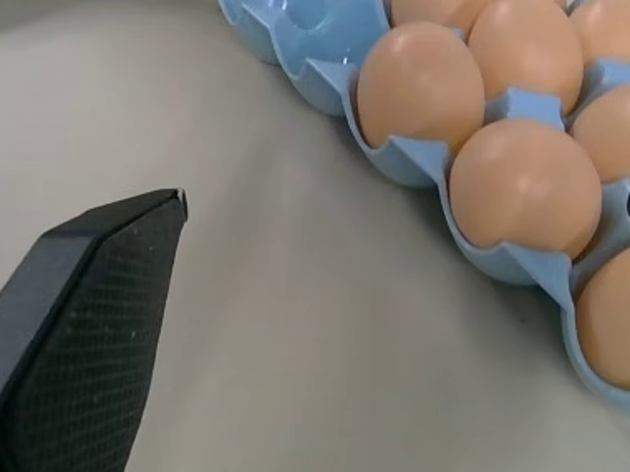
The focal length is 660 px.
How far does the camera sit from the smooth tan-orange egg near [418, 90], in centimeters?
20.0 cm or so.

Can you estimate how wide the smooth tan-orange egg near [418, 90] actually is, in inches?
1.5 in wide.

